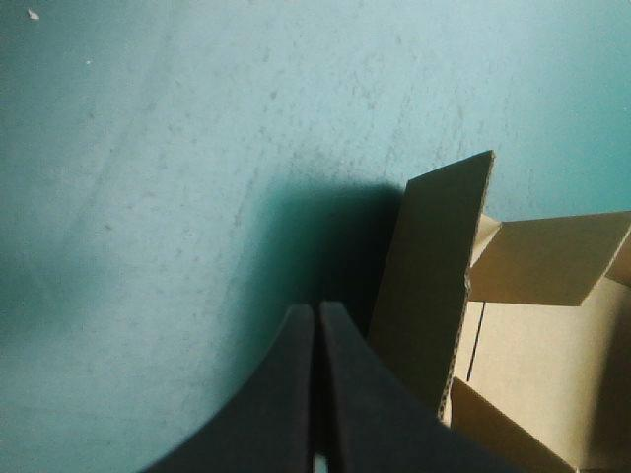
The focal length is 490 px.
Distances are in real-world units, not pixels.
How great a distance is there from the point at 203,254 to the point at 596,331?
1.188 ft

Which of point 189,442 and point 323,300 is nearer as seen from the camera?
point 189,442

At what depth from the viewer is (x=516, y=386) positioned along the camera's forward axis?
36.5 cm

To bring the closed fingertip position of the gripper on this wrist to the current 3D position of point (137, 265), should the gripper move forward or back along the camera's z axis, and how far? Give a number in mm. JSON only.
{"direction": "forward", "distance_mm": 116}

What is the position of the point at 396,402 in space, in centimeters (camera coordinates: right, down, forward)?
(1.3, 2.9, 7.5)

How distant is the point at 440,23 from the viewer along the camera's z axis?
37.0 cm

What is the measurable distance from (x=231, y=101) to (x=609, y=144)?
436mm

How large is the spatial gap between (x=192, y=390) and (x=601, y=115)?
483 millimetres

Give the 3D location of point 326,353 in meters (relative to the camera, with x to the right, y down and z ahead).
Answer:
(0.003, 0.027, 0.093)

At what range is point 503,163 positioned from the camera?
1.344 ft

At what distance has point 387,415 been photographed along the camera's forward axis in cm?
7.1

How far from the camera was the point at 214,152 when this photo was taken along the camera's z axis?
0.261 m

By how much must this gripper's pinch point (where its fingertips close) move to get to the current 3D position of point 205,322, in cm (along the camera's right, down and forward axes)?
(-5.7, 2.7, 13.6)

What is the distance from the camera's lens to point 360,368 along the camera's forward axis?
0.282ft

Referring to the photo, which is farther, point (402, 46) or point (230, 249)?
point (402, 46)

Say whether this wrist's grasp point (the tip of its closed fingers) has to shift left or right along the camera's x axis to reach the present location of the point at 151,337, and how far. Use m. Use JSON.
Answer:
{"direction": "left", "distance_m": 0.080}

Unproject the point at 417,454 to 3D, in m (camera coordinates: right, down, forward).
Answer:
(0.013, 0.030, 0.061)

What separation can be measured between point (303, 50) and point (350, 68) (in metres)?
0.038

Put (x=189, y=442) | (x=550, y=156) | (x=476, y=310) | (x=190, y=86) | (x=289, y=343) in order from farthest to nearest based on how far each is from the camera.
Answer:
(x=550, y=156), (x=476, y=310), (x=190, y=86), (x=289, y=343), (x=189, y=442)

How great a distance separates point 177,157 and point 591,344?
1.258 feet

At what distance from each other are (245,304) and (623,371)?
1.272 ft

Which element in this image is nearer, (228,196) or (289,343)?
(289,343)

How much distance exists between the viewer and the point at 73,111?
0.222 m

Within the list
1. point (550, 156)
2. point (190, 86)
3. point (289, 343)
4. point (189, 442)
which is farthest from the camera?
point (550, 156)

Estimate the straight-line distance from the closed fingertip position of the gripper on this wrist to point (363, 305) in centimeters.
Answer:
20.3

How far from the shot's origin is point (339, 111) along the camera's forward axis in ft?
1.023

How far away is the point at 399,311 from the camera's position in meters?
0.273
